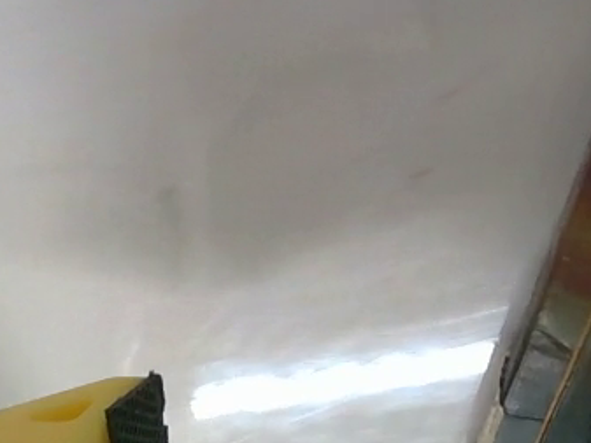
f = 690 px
- I want to know how far pixel (495, 102) is from the camera.
- 9 cm
- Find the depth of pixel (400, 74).
- 9 cm
- Does pixel (590, 60) lie farther from the camera than pixel (360, 421)? True or false?
- false
- Would you say pixel (65, 354) or pixel (263, 156) is farther from the camera?
- pixel (65, 354)
- camera to pixel (423, 67) distance pls
- 9 cm
- For the log: distance between pixel (263, 156) and pixel (423, 67)?
- 3 cm
- Tell me how far it is between pixel (360, 421) and pixel (400, 74).
- 6 cm
